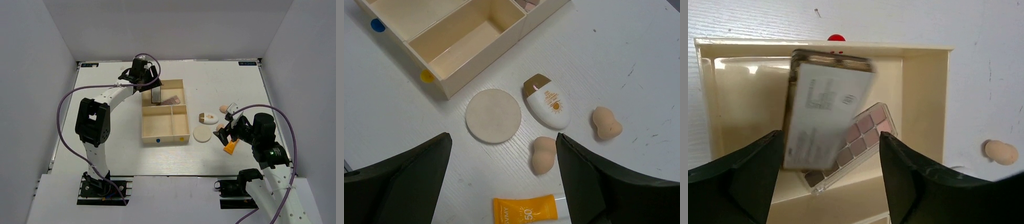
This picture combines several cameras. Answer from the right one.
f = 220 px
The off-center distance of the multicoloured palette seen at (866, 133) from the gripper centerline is 3.9 centimetres to the right.
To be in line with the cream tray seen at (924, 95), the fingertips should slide 10.6 centimetres to the right.
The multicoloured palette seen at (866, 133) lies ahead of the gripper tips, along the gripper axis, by 7.0 centimetres.
